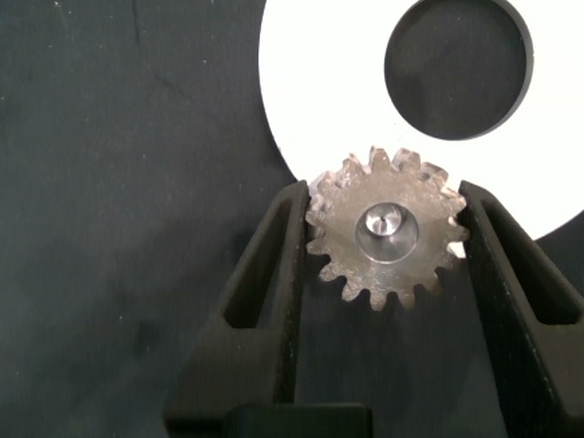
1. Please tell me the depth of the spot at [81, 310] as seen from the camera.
19.7 centimetres
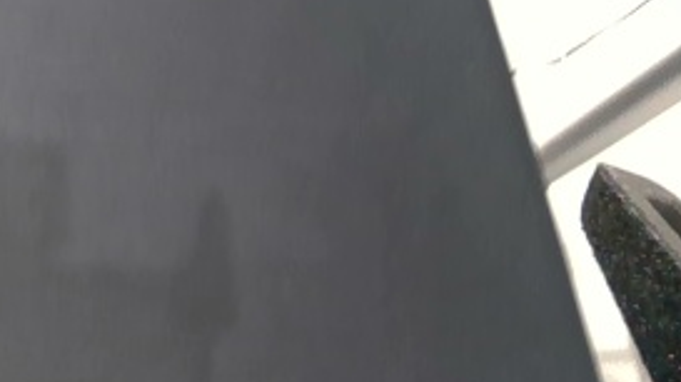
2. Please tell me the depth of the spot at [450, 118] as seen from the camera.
40.7 centimetres
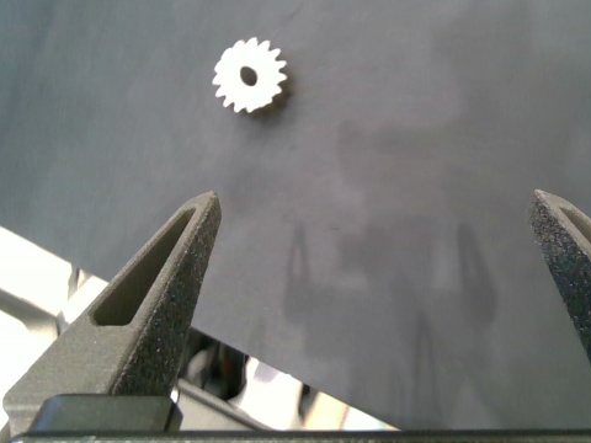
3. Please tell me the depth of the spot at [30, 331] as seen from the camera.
35.7 centimetres
